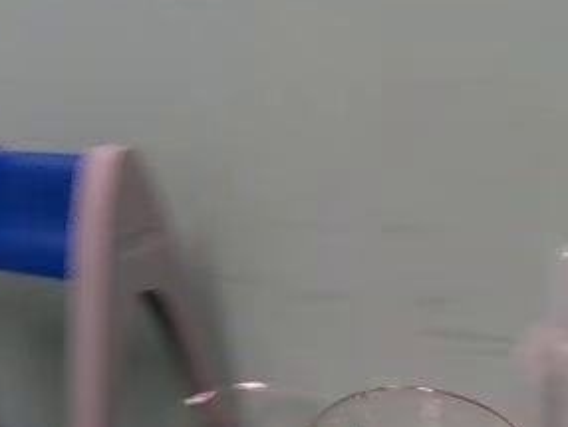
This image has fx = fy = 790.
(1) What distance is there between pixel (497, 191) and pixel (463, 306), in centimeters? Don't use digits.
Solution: Seven centimetres.
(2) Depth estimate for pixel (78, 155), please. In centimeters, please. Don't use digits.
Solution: Forty-four centimetres.
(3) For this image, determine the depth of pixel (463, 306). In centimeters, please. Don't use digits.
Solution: Forty-three centimetres.
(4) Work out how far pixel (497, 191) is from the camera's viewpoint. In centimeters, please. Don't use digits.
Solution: Forty centimetres.
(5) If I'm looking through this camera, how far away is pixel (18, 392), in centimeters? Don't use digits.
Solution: Sixty-seven centimetres.
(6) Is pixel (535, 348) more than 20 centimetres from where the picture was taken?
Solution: Yep.
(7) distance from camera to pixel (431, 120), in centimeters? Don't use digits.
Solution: Forty-one centimetres.
